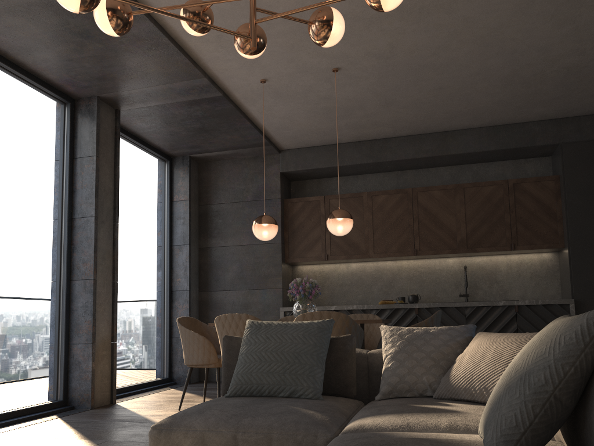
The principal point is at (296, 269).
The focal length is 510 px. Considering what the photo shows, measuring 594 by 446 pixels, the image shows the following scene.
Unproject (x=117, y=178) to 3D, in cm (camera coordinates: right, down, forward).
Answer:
(-185, -94, 527)

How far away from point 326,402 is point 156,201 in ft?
15.6

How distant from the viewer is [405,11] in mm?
3832

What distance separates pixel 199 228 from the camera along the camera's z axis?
707 centimetres

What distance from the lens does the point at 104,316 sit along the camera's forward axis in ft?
16.4

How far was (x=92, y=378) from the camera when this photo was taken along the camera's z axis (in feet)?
15.6

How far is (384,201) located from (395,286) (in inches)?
44.0

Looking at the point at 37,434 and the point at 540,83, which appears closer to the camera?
the point at 37,434

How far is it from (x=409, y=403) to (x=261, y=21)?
6.27ft

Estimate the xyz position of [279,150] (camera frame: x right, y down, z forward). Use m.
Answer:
(-0.23, -1.60, 6.86)

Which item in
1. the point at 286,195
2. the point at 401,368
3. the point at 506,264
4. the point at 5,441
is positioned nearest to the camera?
the point at 401,368

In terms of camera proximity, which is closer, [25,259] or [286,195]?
[25,259]

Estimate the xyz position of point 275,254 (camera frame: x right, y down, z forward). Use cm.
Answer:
(-28, -21, 674)

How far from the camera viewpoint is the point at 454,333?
2.68 meters

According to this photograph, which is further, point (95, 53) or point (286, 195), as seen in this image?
point (286, 195)

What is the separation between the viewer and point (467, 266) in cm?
654

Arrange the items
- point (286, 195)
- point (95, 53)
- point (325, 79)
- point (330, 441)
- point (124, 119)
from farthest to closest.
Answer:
1. point (286, 195)
2. point (124, 119)
3. point (325, 79)
4. point (95, 53)
5. point (330, 441)

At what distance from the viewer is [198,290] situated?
275 inches

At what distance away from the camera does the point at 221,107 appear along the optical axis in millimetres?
5342

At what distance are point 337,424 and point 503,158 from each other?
17.5 feet

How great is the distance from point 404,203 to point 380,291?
1193mm

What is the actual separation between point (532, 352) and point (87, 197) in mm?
4524

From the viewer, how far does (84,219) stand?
4919mm
